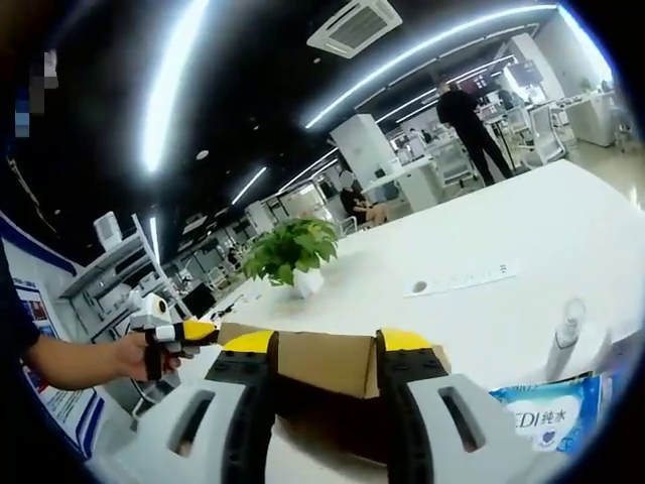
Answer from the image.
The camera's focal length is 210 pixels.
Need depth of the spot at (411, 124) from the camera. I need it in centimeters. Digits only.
517.1
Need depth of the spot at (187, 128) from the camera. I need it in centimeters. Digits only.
206.3
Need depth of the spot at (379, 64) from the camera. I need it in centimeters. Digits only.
270.8
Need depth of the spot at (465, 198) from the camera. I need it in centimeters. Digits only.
77.1
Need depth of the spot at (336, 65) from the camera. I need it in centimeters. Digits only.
239.5
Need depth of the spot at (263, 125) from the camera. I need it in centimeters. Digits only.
318.2
